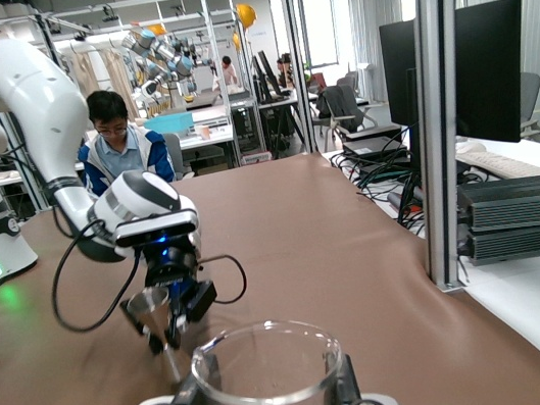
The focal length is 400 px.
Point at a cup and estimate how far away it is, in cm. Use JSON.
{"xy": [264, 375], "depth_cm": 15.8}
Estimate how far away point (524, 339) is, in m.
0.533
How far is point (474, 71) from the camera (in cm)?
97.2
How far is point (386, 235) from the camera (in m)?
0.894
